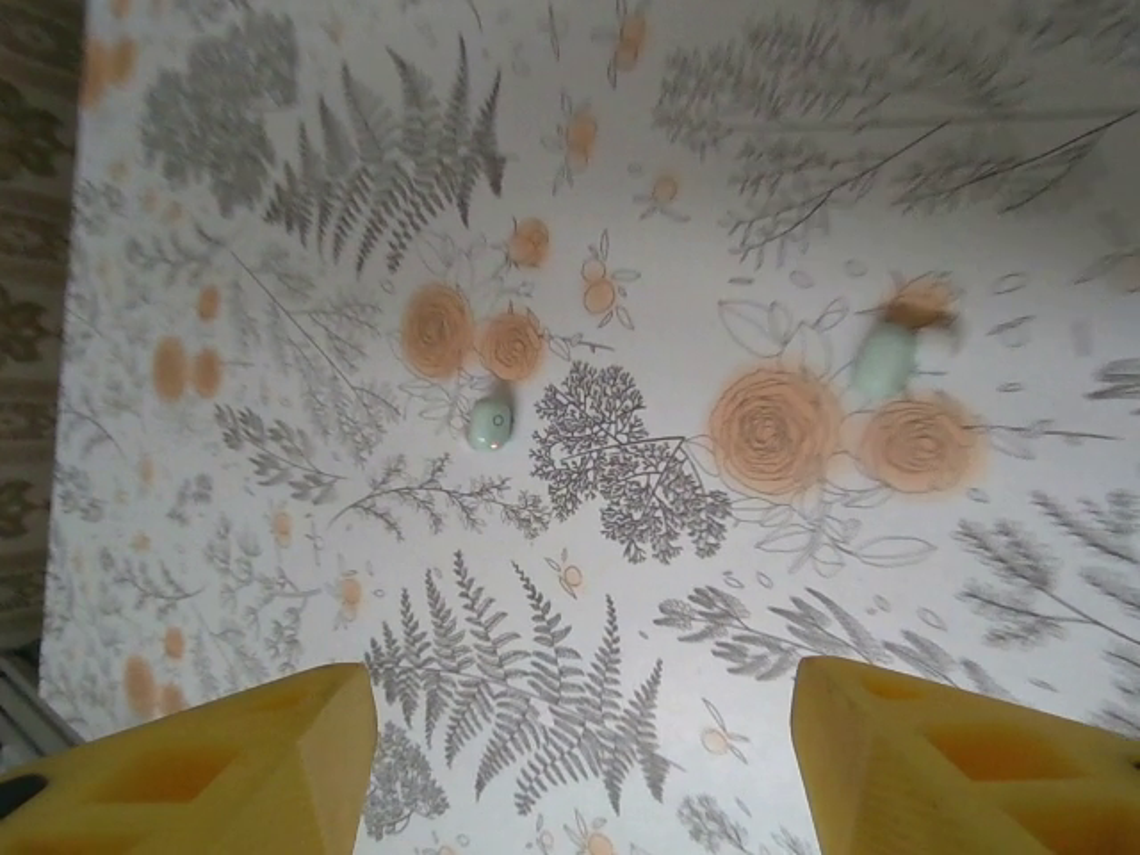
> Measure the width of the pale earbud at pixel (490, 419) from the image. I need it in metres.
0.018 m
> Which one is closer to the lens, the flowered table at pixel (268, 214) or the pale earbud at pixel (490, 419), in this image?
The pale earbud
